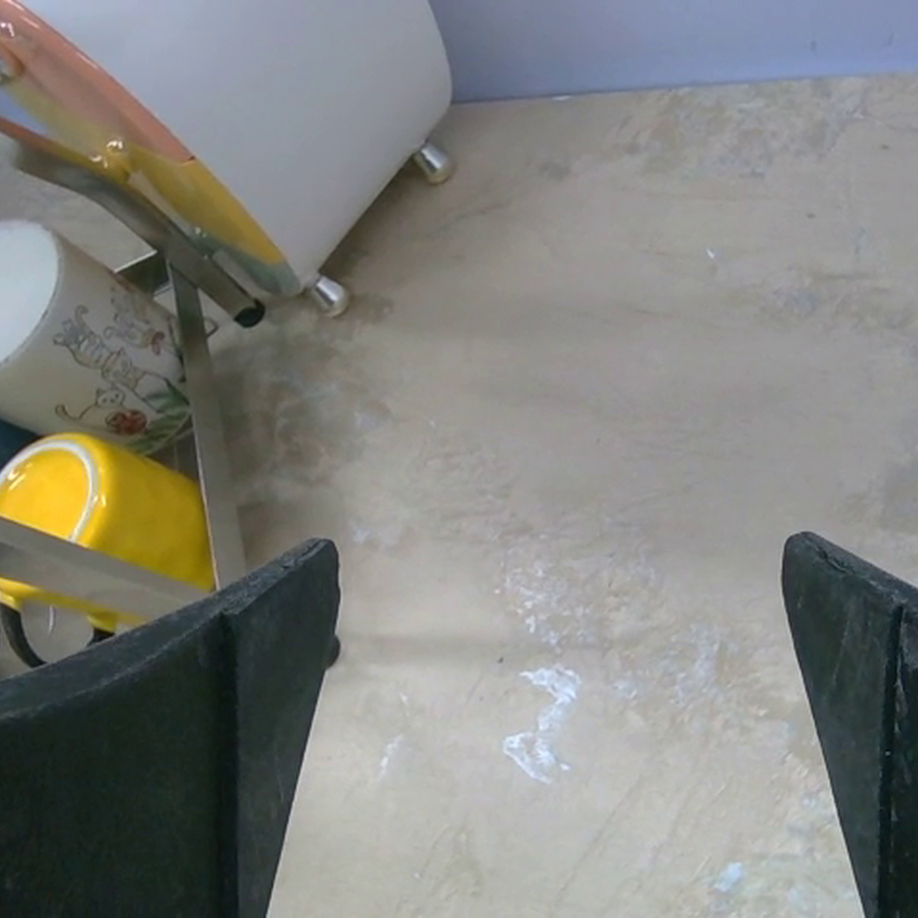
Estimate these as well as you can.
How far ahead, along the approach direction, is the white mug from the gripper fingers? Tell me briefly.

Approximately 20.3 cm.

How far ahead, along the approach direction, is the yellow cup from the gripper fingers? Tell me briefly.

Approximately 12.8 cm.

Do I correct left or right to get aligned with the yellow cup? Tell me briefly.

left

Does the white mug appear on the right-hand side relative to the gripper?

No

